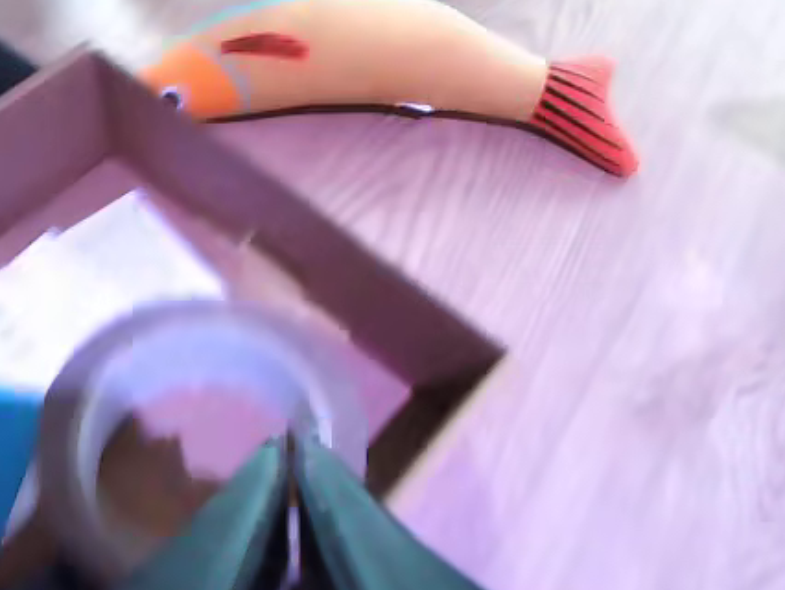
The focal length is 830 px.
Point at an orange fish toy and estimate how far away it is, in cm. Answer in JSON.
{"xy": [317, 45], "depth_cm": 36.4}
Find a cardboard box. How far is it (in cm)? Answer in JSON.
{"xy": [76, 137], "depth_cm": 34.8}
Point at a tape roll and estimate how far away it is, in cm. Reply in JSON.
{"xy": [174, 345], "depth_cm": 27.9}
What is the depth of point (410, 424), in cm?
31.9
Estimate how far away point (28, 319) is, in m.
0.333
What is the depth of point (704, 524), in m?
0.316
